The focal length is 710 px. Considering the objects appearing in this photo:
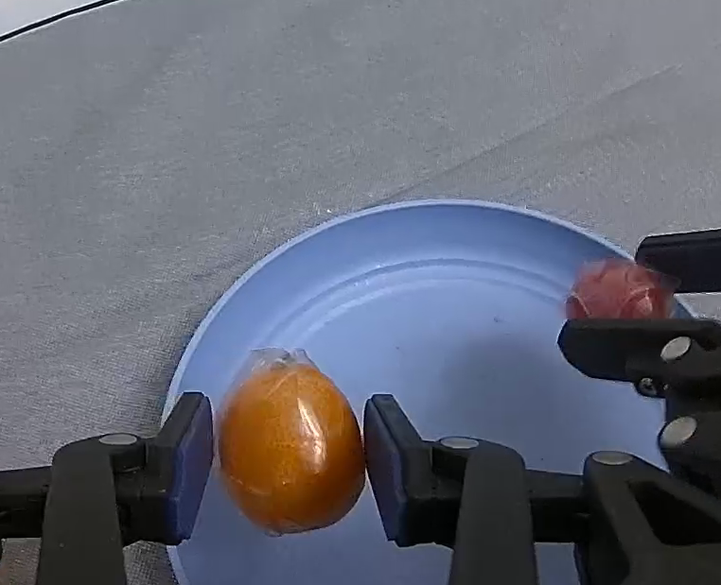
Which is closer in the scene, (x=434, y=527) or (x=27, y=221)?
(x=434, y=527)

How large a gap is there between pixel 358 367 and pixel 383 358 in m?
0.010

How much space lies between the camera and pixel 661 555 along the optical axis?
0.071m

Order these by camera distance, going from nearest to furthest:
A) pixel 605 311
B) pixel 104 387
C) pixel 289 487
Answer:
pixel 289 487, pixel 605 311, pixel 104 387

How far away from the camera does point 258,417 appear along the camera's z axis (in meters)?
0.148

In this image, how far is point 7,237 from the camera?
27.3cm

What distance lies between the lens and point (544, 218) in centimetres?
26.9

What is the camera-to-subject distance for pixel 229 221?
0.952 ft

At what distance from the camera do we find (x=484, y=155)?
1.066 feet

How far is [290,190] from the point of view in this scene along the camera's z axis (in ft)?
0.992

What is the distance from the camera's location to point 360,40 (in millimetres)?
366

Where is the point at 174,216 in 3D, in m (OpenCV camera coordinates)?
(-0.078, -0.031, 0.288)

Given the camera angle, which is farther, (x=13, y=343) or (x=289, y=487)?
(x=13, y=343)

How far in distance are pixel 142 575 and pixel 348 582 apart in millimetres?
65

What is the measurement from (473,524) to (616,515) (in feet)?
0.061

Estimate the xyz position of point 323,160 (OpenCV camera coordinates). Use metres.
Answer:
(-0.017, -0.059, 0.314)

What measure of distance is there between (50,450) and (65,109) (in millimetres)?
178

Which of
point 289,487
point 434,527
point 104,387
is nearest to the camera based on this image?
point 434,527

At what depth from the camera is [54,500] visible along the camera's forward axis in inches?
3.24

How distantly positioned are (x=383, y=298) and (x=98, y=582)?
20.7 cm

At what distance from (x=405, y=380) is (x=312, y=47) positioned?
0.198 meters

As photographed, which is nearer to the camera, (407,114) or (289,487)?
(289,487)

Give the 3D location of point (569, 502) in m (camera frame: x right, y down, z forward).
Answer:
(0.031, 0.031, 0.097)
